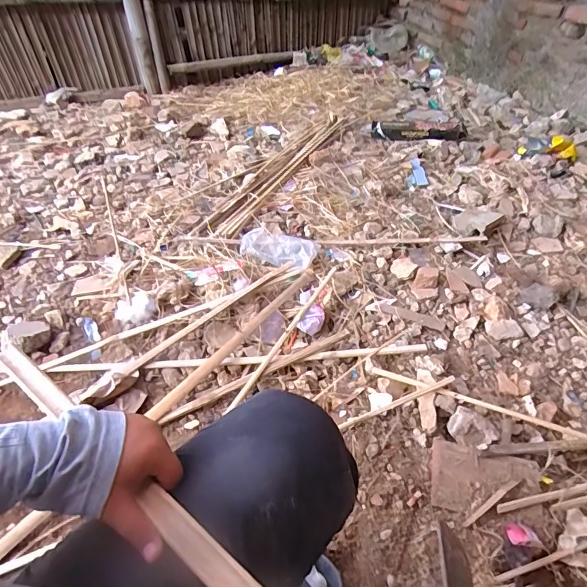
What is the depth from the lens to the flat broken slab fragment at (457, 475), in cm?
78.7
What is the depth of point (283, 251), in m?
1.137
